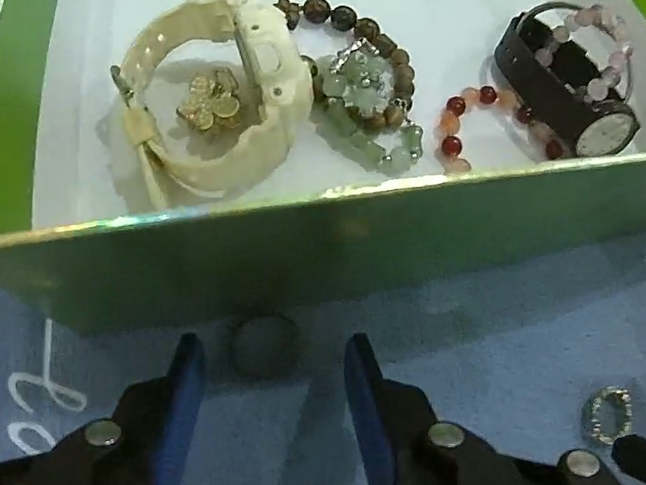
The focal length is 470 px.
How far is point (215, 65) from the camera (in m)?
0.17
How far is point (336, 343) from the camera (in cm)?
13.6
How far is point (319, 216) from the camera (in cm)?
8.0
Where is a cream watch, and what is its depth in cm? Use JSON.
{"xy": [273, 64], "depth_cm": 12.7}
